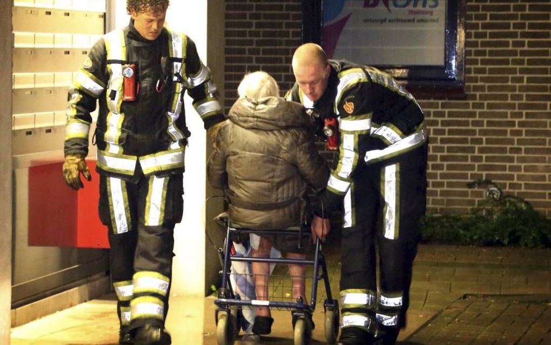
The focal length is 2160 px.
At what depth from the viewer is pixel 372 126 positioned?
40.5 feet

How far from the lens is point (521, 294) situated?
53.0 feet

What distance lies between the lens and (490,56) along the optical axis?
21532 millimetres

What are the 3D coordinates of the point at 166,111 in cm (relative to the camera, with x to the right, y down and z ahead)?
(-62, -35, 1238)

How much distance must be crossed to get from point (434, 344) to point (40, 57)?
321 centimetres

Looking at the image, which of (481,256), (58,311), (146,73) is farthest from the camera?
(481,256)

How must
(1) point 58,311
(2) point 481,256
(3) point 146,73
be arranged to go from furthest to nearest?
(2) point 481,256, (1) point 58,311, (3) point 146,73

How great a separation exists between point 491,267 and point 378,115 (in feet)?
20.4

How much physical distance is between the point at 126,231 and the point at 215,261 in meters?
3.61

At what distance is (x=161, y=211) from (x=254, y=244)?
83 centimetres

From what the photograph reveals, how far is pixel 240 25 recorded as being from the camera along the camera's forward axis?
2237 cm

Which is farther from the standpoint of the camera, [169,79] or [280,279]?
[280,279]

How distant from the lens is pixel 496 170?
21639mm

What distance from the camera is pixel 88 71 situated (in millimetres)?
12158

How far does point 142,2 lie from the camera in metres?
12.0

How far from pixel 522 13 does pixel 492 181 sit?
1.71 m

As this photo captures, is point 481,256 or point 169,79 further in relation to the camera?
point 481,256

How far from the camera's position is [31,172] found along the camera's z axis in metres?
14.0

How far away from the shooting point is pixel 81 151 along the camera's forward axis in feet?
40.1

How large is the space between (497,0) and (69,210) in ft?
26.0

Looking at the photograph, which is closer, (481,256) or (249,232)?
(249,232)

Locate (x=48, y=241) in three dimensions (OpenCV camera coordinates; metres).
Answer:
(-1.50, 0.46, 14.33)

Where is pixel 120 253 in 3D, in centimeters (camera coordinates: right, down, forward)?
(-91, 47, 1263)
